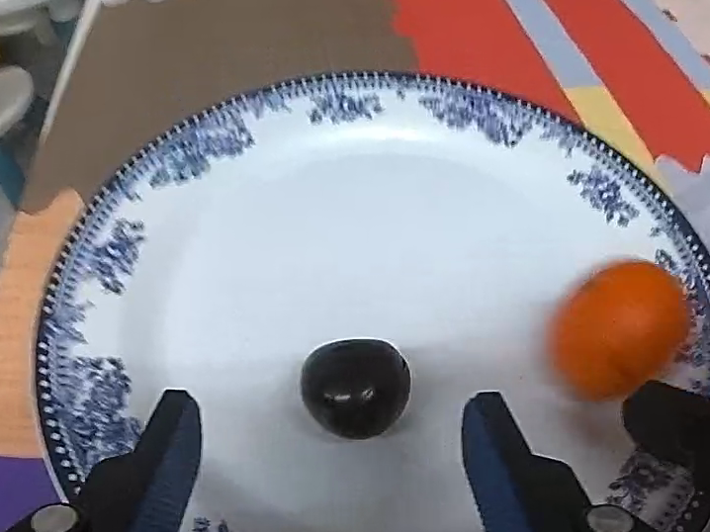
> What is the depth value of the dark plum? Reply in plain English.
Close to 146 millimeters.
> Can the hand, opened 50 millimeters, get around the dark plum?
Yes
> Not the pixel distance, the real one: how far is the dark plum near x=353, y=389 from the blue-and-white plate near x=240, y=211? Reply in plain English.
Around 89 millimeters.
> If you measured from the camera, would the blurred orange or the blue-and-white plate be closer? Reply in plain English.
Looks like the blurred orange.
